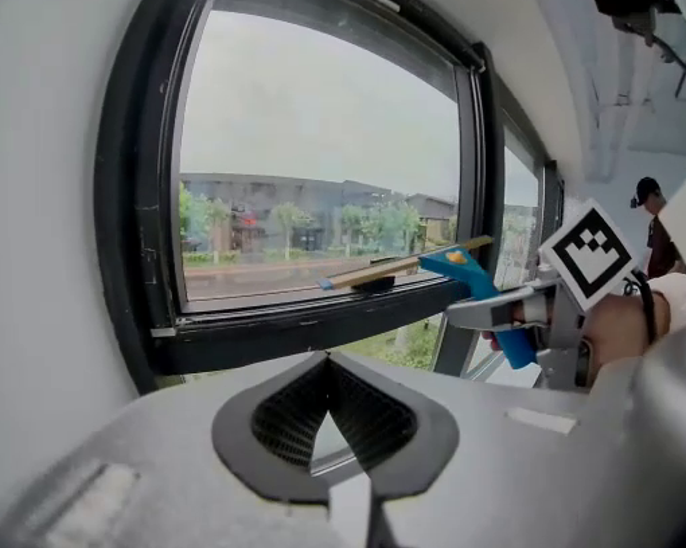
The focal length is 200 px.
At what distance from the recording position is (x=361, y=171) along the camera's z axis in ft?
1.31

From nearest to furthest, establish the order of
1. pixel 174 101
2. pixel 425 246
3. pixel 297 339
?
pixel 174 101
pixel 297 339
pixel 425 246

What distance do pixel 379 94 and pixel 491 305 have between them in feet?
1.63

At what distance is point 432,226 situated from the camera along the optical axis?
564mm

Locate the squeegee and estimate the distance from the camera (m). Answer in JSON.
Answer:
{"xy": [467, 274], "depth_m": 0.218}

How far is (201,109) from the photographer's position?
0.21 m

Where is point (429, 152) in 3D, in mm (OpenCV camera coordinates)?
(251, -337, 495)

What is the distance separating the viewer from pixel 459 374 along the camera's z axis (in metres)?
0.72

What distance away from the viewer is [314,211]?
14.51 inches

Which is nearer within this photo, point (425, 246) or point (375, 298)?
point (375, 298)

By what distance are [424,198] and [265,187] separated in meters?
0.42

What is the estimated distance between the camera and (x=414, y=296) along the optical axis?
0.49m

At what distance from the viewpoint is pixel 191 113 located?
20.8cm

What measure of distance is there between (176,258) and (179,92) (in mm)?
248

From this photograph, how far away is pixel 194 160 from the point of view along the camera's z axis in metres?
0.24

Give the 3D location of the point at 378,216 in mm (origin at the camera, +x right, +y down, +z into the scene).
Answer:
(83, -130, 451)

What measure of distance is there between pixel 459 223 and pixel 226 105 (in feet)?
2.32

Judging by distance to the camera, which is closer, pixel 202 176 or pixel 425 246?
pixel 202 176
